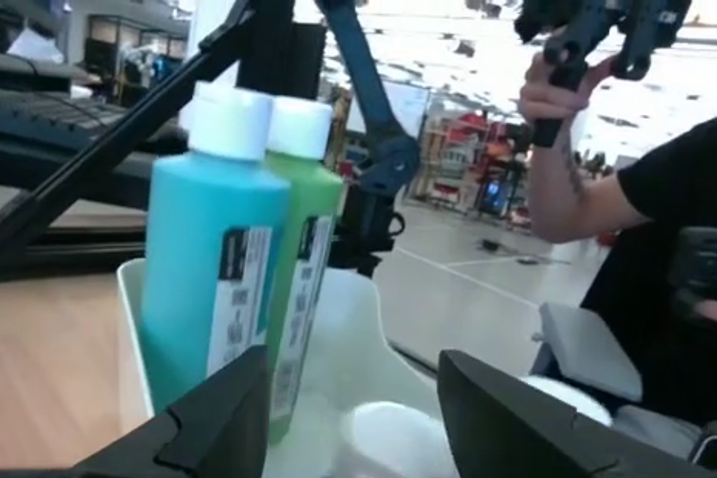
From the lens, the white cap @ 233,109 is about 16.1 cm away.
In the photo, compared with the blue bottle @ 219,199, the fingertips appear lower.
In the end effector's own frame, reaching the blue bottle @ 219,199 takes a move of 4.0 cm left, 2.6 cm up and 6.2 cm forward.
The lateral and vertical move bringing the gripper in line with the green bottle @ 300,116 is 1.4 cm left and 5.0 cm up.
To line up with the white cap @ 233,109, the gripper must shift left.
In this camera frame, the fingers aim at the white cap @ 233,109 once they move up.
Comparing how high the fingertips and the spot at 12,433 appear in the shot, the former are higher.
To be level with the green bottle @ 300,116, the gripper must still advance 11.3 cm.
